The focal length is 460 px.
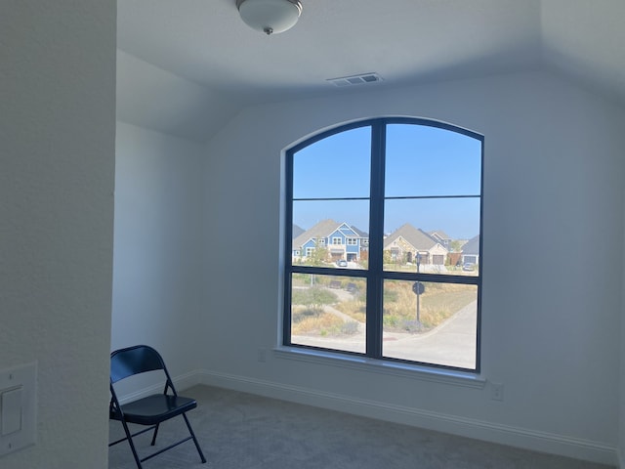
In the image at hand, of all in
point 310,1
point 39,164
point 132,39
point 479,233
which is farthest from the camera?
point 479,233

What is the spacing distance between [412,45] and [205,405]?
3224 mm

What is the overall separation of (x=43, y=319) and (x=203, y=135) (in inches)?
153

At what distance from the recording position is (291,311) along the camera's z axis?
14.1 feet

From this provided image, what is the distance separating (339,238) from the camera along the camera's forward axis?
162 inches

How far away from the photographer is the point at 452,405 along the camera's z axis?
11.6ft

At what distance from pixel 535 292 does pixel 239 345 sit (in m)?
2.59

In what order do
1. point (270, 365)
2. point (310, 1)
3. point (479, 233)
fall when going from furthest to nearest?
point (270, 365) → point (479, 233) → point (310, 1)

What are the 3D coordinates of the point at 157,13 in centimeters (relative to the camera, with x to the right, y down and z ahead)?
(-83, -119, 250)

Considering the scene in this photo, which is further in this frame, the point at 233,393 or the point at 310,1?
the point at 233,393

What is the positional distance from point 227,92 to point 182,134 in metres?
0.63

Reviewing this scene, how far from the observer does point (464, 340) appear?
11.9 ft

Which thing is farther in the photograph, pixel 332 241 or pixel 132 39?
pixel 332 241

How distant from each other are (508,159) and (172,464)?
3113 mm

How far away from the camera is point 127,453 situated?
3.10 meters

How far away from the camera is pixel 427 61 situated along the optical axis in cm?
315

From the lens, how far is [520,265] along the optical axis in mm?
3342

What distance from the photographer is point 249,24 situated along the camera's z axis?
8.07ft

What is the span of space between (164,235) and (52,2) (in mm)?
3582

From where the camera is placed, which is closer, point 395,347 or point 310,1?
point 310,1

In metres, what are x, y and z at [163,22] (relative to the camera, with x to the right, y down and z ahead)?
(-0.84, -1.19, 2.62)

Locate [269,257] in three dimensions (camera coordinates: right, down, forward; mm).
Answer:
(-399, 210, 4258)

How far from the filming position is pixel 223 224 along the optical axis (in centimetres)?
447
